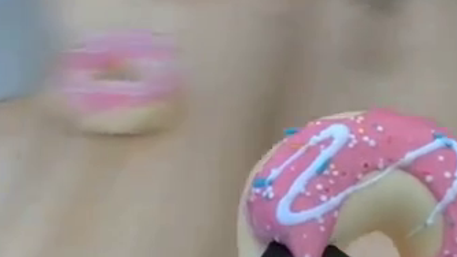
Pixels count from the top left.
Query: Ignore everything else; how wide is the donut at [119, 70] (centimetres)?
Result: approx. 7.2 cm
Query: Work out how far the donut at [119, 70] is from the camera's viewpoint. Use centimetres.
Result: approx. 29.2 cm
